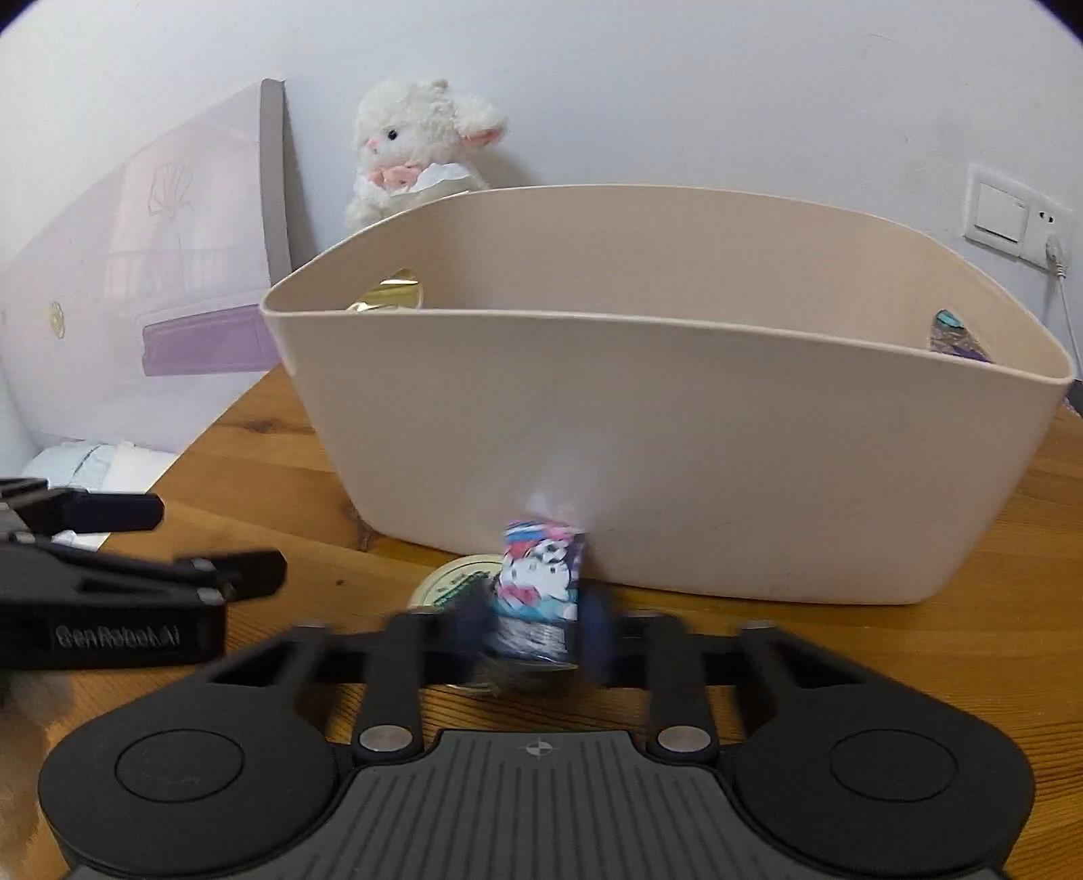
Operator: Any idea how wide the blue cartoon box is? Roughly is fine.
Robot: Looks like 0.02 metres.
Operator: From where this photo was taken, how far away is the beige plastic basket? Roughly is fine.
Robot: It's 0.11 metres away.
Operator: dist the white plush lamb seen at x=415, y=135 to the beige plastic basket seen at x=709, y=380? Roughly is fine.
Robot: Best guess: 0.42 metres.
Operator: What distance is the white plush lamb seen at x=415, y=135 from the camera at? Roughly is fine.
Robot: I'd say 0.37 metres.
